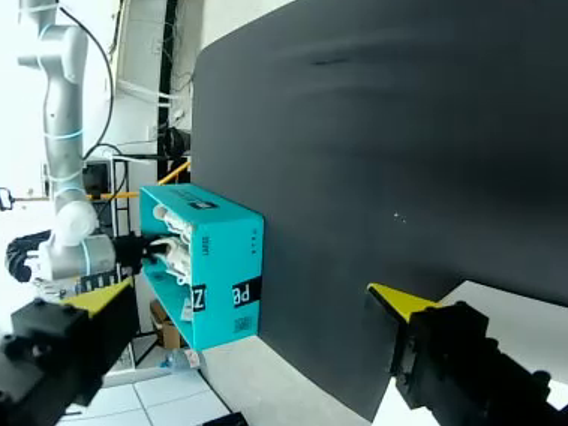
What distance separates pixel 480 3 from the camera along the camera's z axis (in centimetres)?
24.8

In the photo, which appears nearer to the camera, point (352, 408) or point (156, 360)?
point (352, 408)

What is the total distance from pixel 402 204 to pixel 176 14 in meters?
3.648

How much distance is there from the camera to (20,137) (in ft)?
7.283

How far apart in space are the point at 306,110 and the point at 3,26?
3.441 metres

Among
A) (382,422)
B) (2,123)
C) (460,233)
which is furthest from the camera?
(2,123)

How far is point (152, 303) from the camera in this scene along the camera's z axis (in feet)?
11.286

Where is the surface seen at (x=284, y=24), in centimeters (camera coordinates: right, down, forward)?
(0.8, -34.6, 51.2)

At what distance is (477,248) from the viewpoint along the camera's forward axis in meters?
0.311

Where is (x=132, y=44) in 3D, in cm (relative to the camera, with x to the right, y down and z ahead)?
(-161.9, -181.9, 278.4)

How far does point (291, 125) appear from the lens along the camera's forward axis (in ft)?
1.764

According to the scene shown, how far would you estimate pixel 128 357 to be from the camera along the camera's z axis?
3044mm

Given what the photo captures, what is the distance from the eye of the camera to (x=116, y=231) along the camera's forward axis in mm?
2626

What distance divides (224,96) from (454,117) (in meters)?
0.555

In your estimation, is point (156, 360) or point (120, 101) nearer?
point (120, 101)

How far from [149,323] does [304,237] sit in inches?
145.01

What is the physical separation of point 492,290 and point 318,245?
29.3 cm

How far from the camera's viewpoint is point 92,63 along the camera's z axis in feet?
8.178

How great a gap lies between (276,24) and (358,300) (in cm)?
51.3

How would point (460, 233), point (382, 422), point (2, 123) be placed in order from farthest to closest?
1. point (2, 123)
2. point (460, 233)
3. point (382, 422)

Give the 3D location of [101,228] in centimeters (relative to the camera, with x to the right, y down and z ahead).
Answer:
(-171.0, 18.6, 262.4)

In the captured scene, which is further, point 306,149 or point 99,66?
point 99,66

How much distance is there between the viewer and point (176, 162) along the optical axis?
289.8 centimetres
